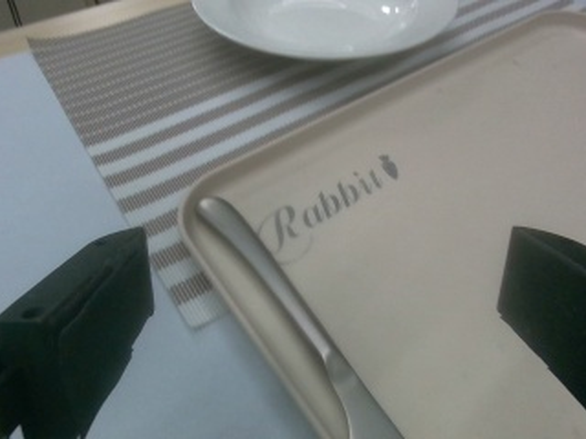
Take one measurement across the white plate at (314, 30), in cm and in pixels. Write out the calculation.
Real span ≈ 15.8 cm
Edges: (215, 30), (442, 30)
Span in pixels = 442 - 215 = 227 px
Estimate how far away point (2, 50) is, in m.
0.364
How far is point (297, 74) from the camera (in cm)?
30.1
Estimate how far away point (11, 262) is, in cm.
20.2
